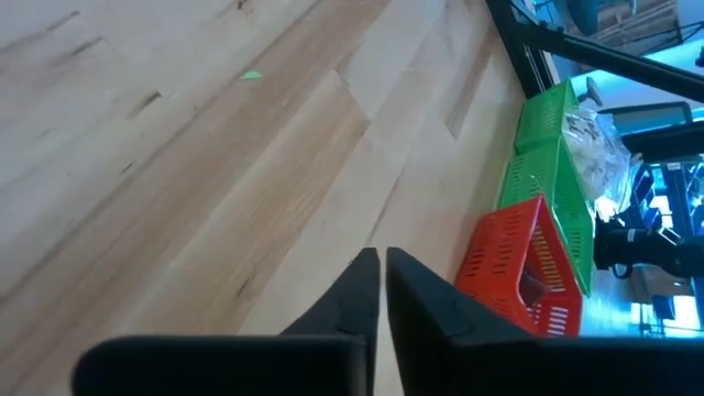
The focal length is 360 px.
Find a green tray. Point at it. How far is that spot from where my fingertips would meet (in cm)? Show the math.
Where the fingertips would meet: pixel (387, 263), depth ≈ 11.0 cm
Green tray: pixel (546, 108), depth ≈ 43.4 cm
Ahead = object depth − fingertip depth = 43.4 − 11.0 = 32.4 cm
Right of the fingertips ≈ 22.5 cm
Down from the fingertips ≈ -13.3 cm
Total distance = √(ahead² + right² + down²) = √(32.4² + 22.5² + (-13.3)²) = 41.6 cm
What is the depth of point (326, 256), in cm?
20.5
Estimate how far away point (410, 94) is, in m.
0.287
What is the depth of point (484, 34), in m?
0.412
